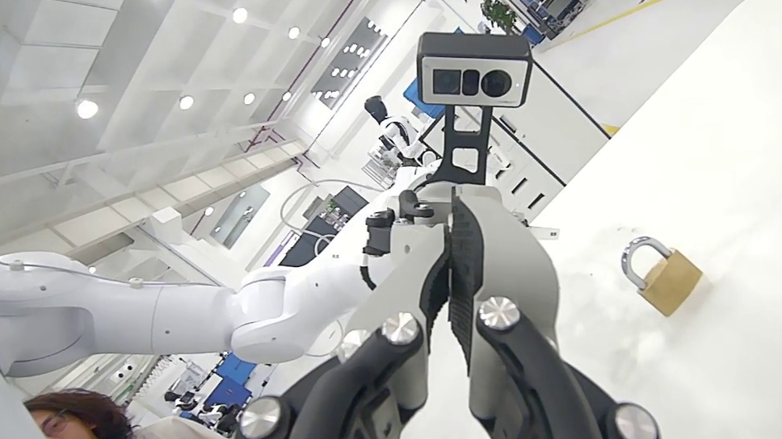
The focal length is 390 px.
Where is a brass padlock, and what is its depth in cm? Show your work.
Position in the image: (671, 278)
Opposite edges: (639, 293), (675, 250)
Size in pixels = sqrt((675 - 639)**2 + (293 - 250)**2) = 56 px
Physical size ~ 4.1 cm
Distance = focal length * physical size / size in pixels = 390 * 4.1 / 56 = 28.6 cm
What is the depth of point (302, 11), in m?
5.182
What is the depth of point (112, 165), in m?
4.068
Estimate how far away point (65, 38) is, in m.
2.740
